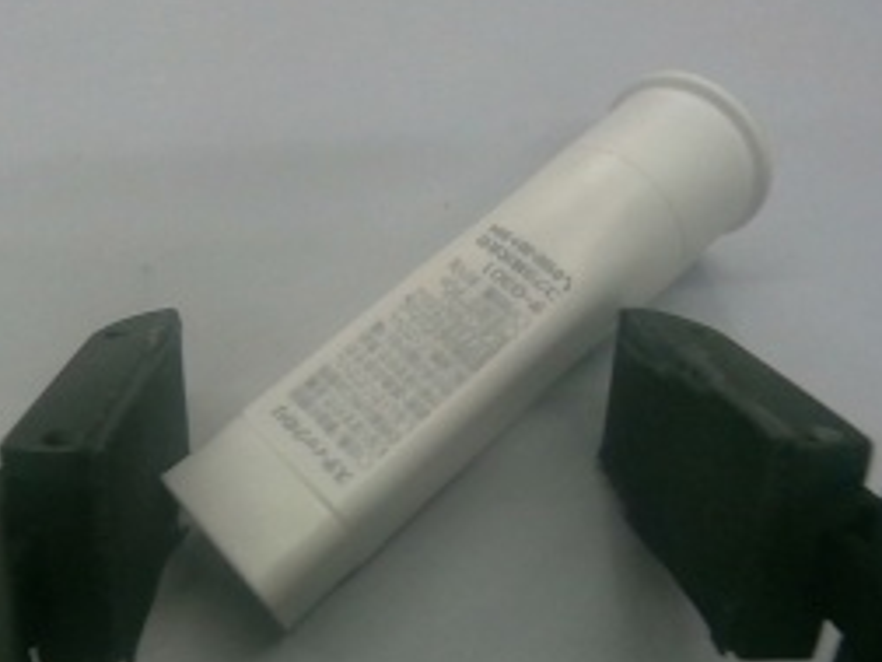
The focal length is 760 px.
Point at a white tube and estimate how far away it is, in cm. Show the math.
Location: (337, 450)
Opposite edges: (426, 264), (534, 393)
Span in the image = √((534 - 426)² + (393 - 264)²) = 168 px
Physical span ≈ 2.0 cm
Distance = focal length · physical span / span in the image = 760 · 2.0 / 168 = 9.0 cm
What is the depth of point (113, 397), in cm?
7.4
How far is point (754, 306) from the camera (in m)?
0.117
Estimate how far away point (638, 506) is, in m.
0.090
